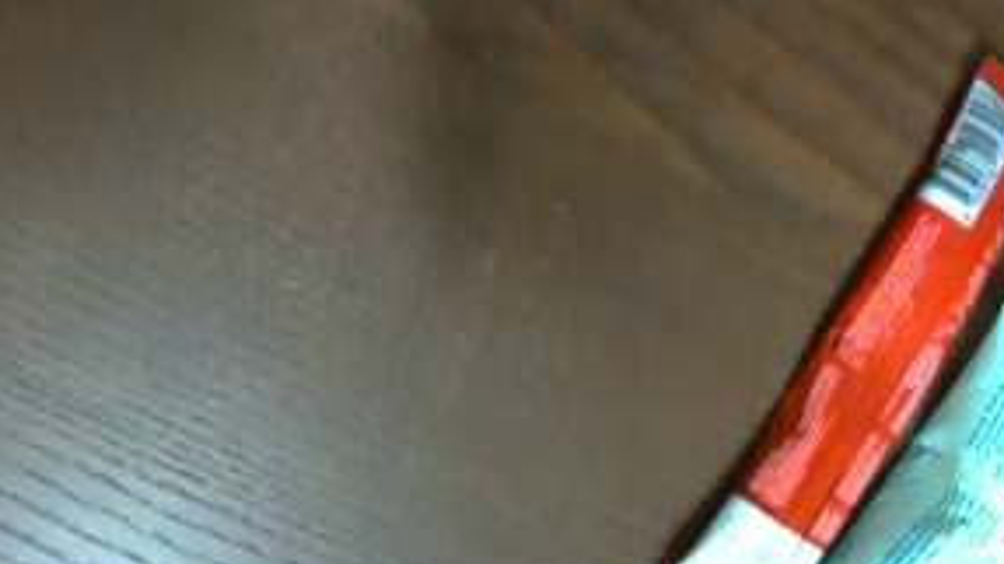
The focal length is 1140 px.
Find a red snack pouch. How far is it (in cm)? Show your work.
Pixel: (865, 380)
Endpoints: (823, 337), (924, 398)
Size in the image = √((924 − 823)² + (398 − 337)²) = 118 px
Real size ≈ 2.8 cm
Distance = focal length × real size / size in the image = 1140 × 2.8 / 118 = 27.1 cm
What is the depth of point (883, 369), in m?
0.27
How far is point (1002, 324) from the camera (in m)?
0.27
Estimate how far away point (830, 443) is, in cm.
26.8
